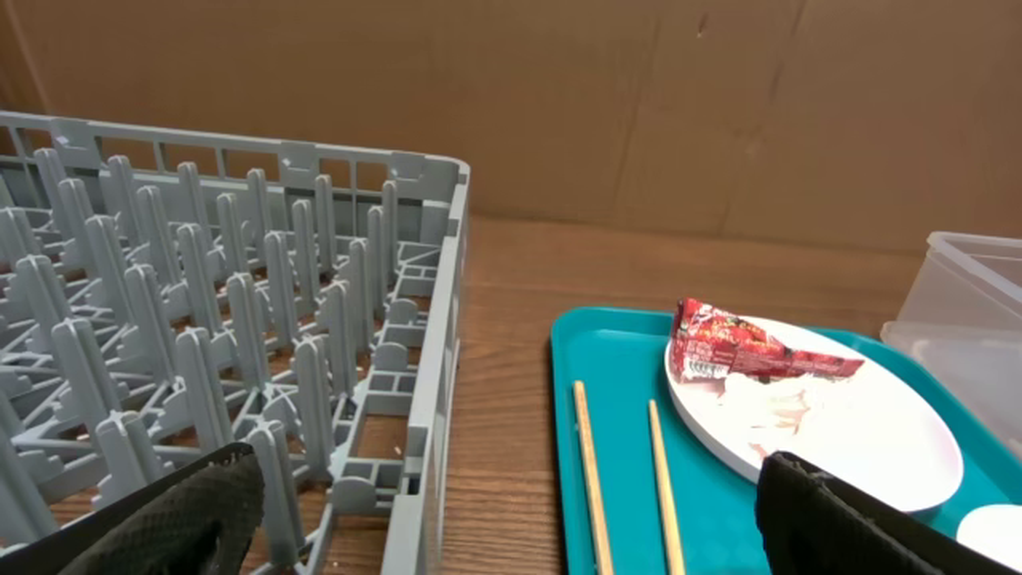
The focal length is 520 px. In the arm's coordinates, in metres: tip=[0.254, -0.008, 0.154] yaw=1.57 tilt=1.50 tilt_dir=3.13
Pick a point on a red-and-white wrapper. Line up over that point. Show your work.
Red-and-white wrapper: pixel (722, 344)
Going straight down, the gripper lands: below the image
Offset right in the image ≈ 0.169 m
Offset up in the image ≈ 0.237 m
Image right, in the arm's axes = (cos(yaw), sin(yaw)) = (cos(1.57), sin(1.57)) = (0.001, 1.000)
Image up, in the arm's axes = (-sin(yaw), cos(yaw)) = (-1.000, 0.001)
Move = offset right × image right + offset up × image up = 0.169 × (0.001, 1.000) + 0.237 × (-1.000, 0.001) = (-0.237, 0.169) m
Target = tip + move = (0.254, -0.008) + (-0.237, 0.169) = (0.017, 0.161) m
Distance to move = √((-0.237)² + 0.169²) = 0.291 m
Lined up to begin with (within 0.02 m)? 0.291 ≥ 0.02, so no
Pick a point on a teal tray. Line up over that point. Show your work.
Teal tray: pixel (609, 342)
Going straight down, the gripper lands: below the image
Offset right in the image ≈ 0.100 m
Offset up in the image ≈ 0.274 m
Image right, in the arm's axes = (cos(yaw), sin(yaw)) = (cos(1.57), sin(1.57)) = (0.001, 1.000)
Image up, in the arm's axes = (-sin(yaw), cos(yaw)) = (-1.000, 0.001)
Move = offset right × image right + offset up × image up = 0.100 × (0.001, 1.000) + 0.274 × (-1.000, 0.001) = (-0.274, 0.100) m
Target = tip + move = (0.254, -0.008) + (-0.274, 0.100) = (-0.020, 0.092) m
Distance to move = √((-0.274)² + 0.100²) = 0.292 m
Lined up to begin with (within 0.02 m)? 0.292 ≥ 0.02, so no
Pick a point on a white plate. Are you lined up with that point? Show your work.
White plate: pixel (874, 436)
Going straight down, the gripper lands: below the image
Offset right in the image ≈ 0.266 m
Offset up in the image ≈ 0.184 m
Image right, in the arm's axes = (cos(yaw), sin(yaw)) = (cos(1.57), sin(1.57)) = (0.001, 1.000)
Image up, in the arm's axes = (-sin(yaw), cos(yaw)) = (-1.000, 0.001)
Move = offset right × image right + offset up × image up = 0.266 × (0.001, 1.000) + 0.184 × (-1.000, 0.001) = (-0.184, 0.266) m
Target = tip + move = (0.254, -0.008) + (-0.184, 0.266) = (0.070, 0.258) m
Distance to move = √((-0.184)² + 0.266²) = 0.323 m
Lined up (within 0.02 m)? 0.323 ≥ 0.02, so no
